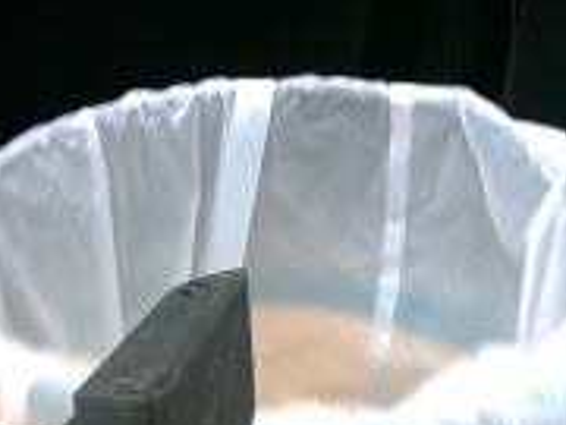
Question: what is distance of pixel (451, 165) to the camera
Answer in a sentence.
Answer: From where the picture was taken, pixel (451, 165) is about 32.2 cm away.

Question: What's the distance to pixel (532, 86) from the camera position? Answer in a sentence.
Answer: The image puts pixel (532, 86) at a depth of 169.4 cm.

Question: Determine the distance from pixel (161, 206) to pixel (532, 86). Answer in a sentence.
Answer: Going straight from pixel (161, 206) to pixel (532, 86) covers 157.0 cm.

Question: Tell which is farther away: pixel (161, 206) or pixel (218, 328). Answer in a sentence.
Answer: Between pixel (161, 206) and pixel (218, 328), the one lying at greater depth is pixel (161, 206).

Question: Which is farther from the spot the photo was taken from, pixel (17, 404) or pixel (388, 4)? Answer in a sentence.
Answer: Comparing pixel (388, 4) and pixel (17, 404), the more distant object is pixel (388, 4).

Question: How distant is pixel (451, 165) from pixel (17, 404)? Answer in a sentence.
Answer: The distance of pixel (17, 404) from pixel (451, 165) is about 22.2 cm.

